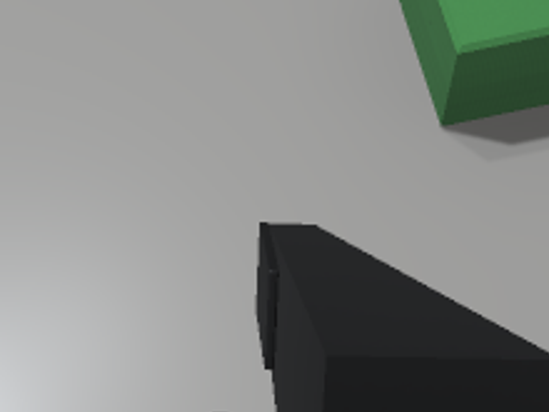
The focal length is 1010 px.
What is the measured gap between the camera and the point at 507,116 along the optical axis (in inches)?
10.91

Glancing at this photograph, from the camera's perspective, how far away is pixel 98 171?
0.904 ft

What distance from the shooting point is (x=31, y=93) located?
0.939 feet

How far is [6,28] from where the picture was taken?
296mm

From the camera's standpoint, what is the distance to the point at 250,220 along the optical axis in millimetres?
268

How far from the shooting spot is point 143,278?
26.3cm

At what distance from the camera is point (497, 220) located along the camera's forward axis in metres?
0.27

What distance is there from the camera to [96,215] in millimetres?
270

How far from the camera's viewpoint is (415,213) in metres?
0.27
